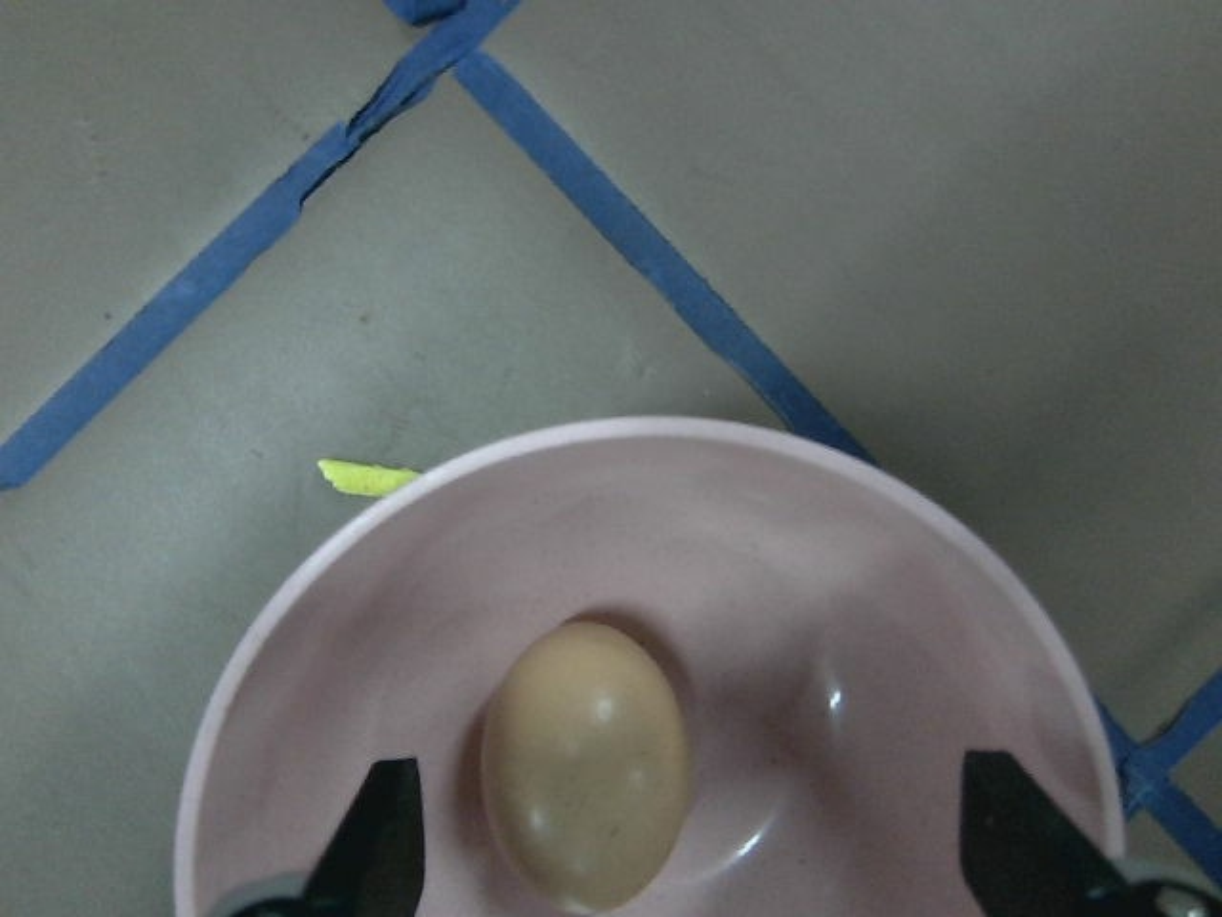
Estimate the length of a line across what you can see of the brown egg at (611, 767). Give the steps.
Physical size ≈ 4.2 cm
Endpoints: (482, 767), (688, 767)
Size in pixels = 688 - 482 = 206 px
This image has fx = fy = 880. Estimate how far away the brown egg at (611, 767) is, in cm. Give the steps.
Depth = focal length · physical size / size in pixels = 880 · 4.2 / 206 = 17.9 cm
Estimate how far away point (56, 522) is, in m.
0.204
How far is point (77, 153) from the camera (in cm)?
19.9
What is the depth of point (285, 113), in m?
0.199
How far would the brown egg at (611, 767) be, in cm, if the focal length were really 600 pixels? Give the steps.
Depth = focal length · physical size / size in pixels = 600 · 4.2 / 206 = 12.2 cm
